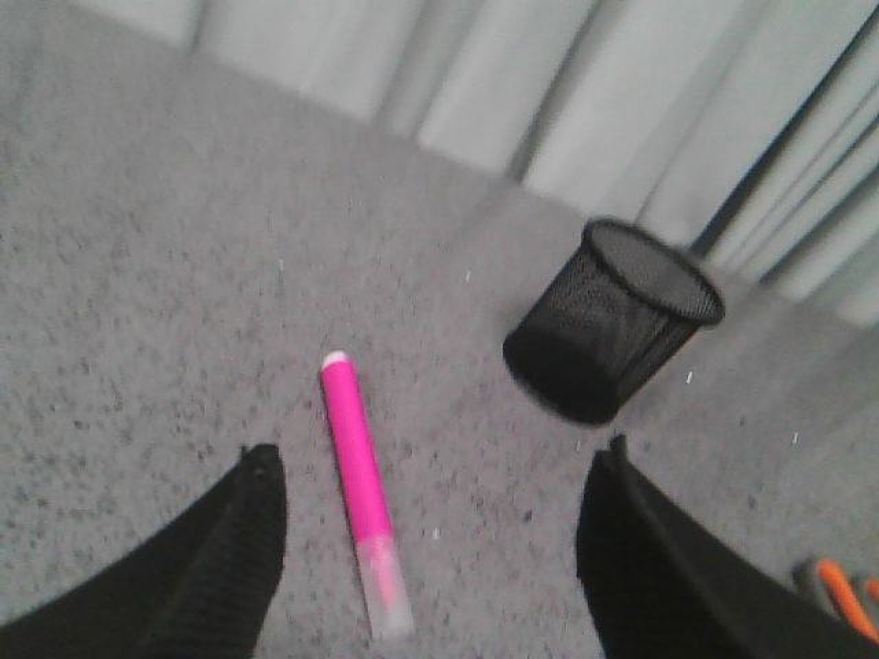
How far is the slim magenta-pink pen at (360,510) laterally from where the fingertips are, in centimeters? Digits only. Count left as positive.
3.0
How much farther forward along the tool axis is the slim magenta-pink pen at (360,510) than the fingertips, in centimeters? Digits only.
13.0
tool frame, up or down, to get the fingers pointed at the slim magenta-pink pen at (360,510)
down
